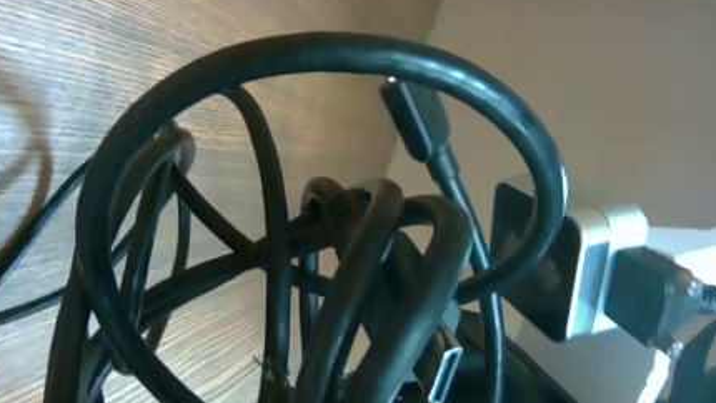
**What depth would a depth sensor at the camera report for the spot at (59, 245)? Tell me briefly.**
Around 0.251 metres.

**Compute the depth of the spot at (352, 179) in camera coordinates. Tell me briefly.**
Estimated at 0.750 metres.

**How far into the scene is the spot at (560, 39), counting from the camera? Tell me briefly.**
0.895 metres or so.

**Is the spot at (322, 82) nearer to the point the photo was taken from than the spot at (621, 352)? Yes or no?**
no

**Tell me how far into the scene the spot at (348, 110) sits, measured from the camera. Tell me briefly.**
0.633 metres from the camera.

